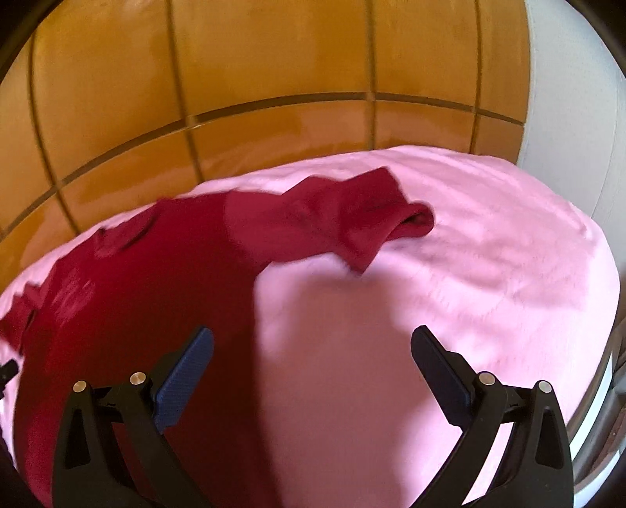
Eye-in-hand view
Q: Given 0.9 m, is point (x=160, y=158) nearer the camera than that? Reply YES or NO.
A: YES
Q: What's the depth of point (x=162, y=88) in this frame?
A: Its depth is about 0.301 m.
